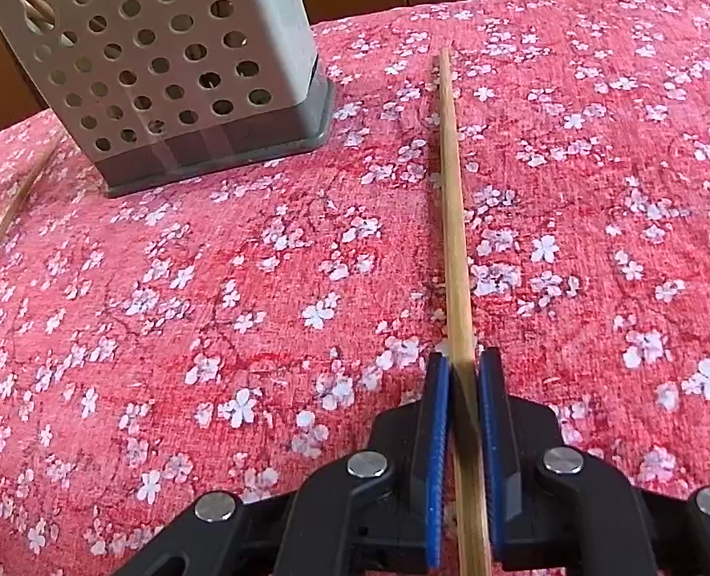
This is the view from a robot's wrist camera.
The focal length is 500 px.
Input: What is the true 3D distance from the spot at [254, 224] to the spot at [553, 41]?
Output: 7 inches
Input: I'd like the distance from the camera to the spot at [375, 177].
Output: 7 inches
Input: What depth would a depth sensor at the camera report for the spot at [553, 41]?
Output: 8 inches
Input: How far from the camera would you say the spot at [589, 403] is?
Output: 4 inches
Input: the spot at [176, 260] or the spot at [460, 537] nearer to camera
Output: The spot at [460, 537]
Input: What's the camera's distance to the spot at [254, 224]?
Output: 7 inches
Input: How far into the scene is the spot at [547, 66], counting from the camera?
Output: 8 inches
